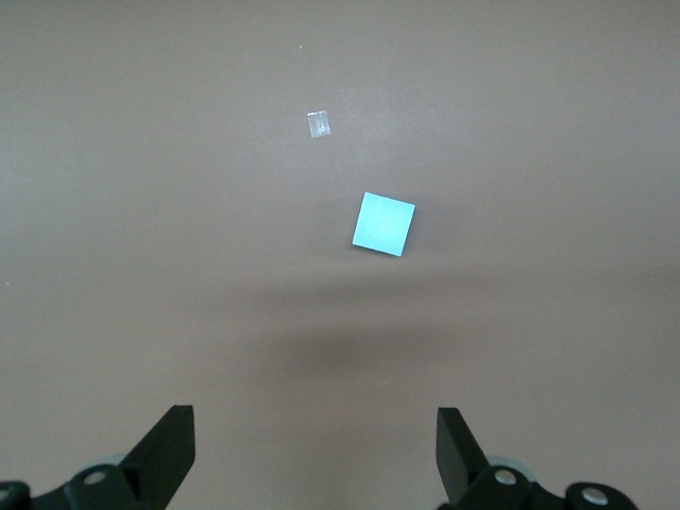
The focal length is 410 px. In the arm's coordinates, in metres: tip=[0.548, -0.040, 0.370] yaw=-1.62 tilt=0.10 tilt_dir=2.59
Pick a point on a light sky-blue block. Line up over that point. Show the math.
Light sky-blue block: at (384, 222)
Going straight down, the gripper lands at: (350, 255)
Gap right in the picture ≈ 0.043 m
Gap up in the picture ≈ 0.045 m
Picture right, in the arm's axes = (cos(yaw), sin(yaw)) = (cos(-1.62), sin(-1.62)) = (-0.049, -0.999)
Picture up, in the arm's axes = (-sin(yaw), cos(yaw)) = (0.999, -0.049)
Move = gap right · picture right + gap up · picture up = 0.043 · (-0.049, -0.999) + 0.045 · (0.999, -0.049) = (0.043, -0.045) m
New position = tip + move = (0.548, -0.040) + (0.043, -0.045) = (0.591, -0.085) m
Length of the move = √(0.043² + (-0.045)²) = 0.062 m
Lined up before the move (within 0.02 m)? 0.062 ≥ 0.02, so no
